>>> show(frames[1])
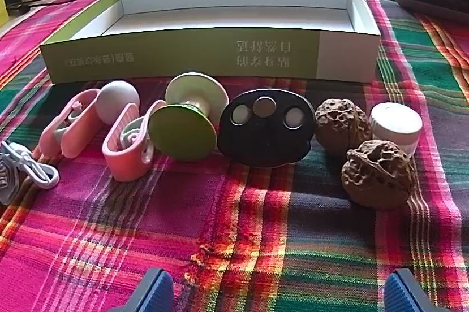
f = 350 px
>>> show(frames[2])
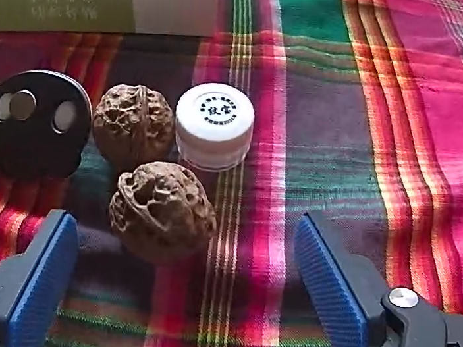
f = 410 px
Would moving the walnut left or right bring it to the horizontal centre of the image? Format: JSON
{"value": "right"}
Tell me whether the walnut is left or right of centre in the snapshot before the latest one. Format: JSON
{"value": "right"}
